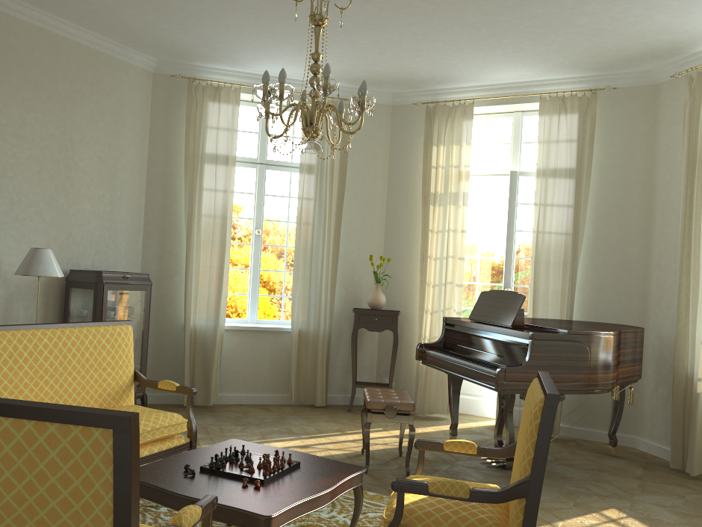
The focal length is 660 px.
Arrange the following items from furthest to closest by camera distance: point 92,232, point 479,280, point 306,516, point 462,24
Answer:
1. point 479,280
2. point 92,232
3. point 462,24
4. point 306,516

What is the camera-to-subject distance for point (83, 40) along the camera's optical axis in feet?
20.3

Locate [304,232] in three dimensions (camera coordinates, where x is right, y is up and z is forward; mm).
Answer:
(-517, 347, 7333)

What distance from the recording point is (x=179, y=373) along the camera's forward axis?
7062 millimetres

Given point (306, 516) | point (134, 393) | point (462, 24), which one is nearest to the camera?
point (306, 516)

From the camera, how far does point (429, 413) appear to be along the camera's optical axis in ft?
23.7

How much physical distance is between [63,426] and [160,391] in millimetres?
5502

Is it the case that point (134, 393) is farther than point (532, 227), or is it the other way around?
point (532, 227)

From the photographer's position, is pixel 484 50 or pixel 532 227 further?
pixel 532 227

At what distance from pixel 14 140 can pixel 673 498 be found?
5.96 meters

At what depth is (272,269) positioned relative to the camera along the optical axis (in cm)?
767

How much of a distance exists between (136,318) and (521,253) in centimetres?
397

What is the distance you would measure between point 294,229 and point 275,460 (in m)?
4.75

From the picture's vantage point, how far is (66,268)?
242 inches

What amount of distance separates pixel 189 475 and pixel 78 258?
3.78m

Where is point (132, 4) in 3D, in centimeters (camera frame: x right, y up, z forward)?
(-180, 213, 546)

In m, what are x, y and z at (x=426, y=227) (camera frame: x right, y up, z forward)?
(0.84, 0.40, 7.34)

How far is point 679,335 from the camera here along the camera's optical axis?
18.6 ft

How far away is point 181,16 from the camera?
5660 mm

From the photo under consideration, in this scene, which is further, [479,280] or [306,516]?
[479,280]

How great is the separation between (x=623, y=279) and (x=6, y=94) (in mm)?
5843

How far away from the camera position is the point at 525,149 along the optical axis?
7314 mm

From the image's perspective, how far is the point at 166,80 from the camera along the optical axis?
7029 mm
